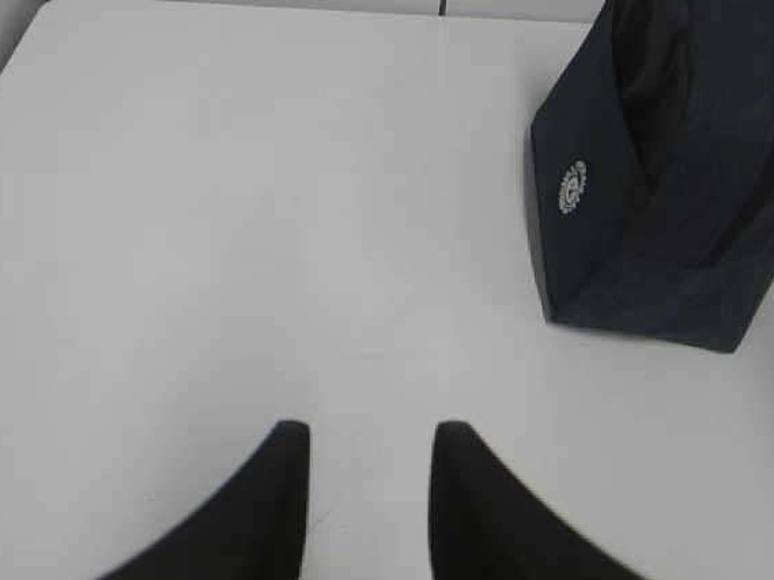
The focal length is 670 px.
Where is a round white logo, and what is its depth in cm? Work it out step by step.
Location: (571, 189)
Edge pixels: (561, 210), (584, 163)
Apparent size = √((584 - 561)² + (210 - 163)²) = 52 px
Real size ≈ 3.7 cm
Distance from the camera = focal length · real size / apparent size = 670 · 3.7 / 52 = 47.7 cm
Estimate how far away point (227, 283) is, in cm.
46.2
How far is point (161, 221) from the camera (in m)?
0.49
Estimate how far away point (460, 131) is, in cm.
58.3
